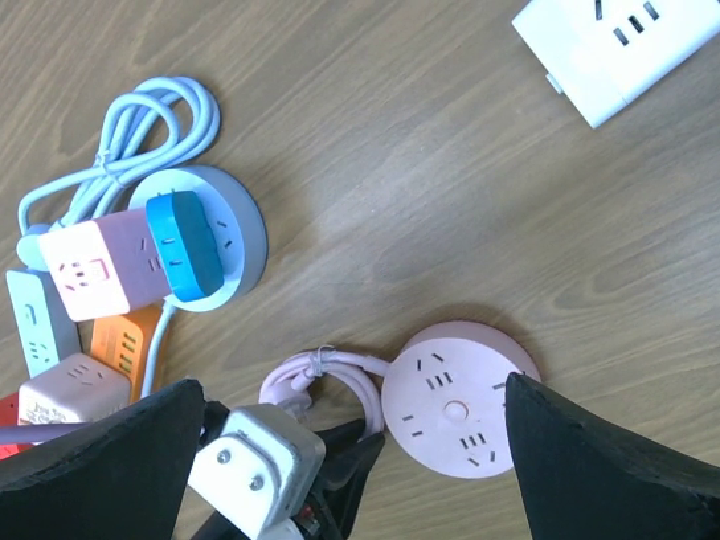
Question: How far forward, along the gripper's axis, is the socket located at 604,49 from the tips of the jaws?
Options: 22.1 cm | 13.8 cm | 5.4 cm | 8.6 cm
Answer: 13.8 cm

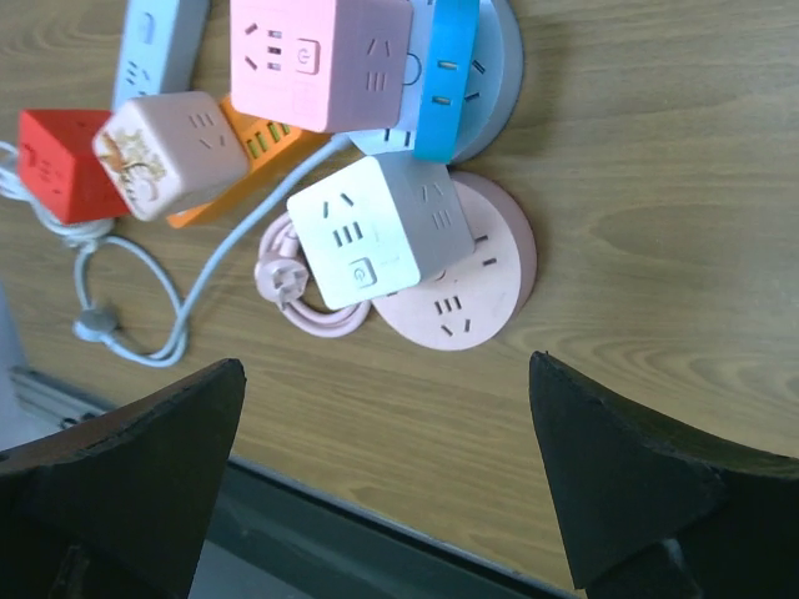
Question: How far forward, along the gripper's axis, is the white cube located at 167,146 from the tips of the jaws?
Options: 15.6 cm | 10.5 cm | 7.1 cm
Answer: 15.6 cm

